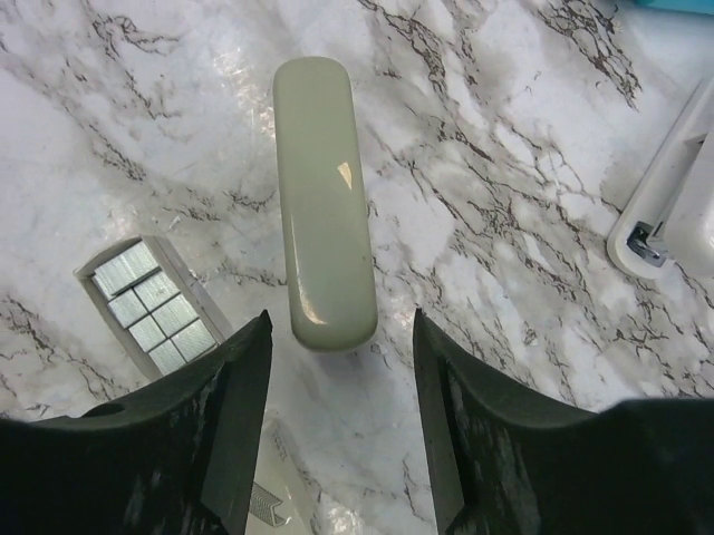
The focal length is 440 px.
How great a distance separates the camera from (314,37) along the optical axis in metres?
0.189

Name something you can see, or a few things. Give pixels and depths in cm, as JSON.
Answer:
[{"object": "cream-white stapler", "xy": [690, 212], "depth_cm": 15.6}, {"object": "staples", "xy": [151, 307], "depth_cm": 17.6}]

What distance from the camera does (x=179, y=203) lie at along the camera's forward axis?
0.605 feet

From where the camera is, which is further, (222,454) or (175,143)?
(175,143)

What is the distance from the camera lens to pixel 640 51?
0.202 meters

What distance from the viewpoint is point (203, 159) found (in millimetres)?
185

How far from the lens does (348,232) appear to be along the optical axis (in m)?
0.139

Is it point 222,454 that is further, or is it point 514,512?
point 222,454

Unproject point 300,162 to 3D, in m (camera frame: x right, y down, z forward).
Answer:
(-0.019, -0.035, 0.143)

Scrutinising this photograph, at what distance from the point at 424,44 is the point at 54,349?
0.674 ft

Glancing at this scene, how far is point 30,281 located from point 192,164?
8.2cm

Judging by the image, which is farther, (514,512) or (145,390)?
(145,390)

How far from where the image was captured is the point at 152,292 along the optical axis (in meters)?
0.176

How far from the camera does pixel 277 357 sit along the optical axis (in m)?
0.187

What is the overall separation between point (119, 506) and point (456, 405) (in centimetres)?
5.8

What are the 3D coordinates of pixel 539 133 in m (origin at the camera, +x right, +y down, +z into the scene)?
(0.081, -0.062, 0.197)

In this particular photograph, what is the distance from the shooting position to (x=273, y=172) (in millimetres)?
188

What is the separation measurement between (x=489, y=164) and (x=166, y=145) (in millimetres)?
140
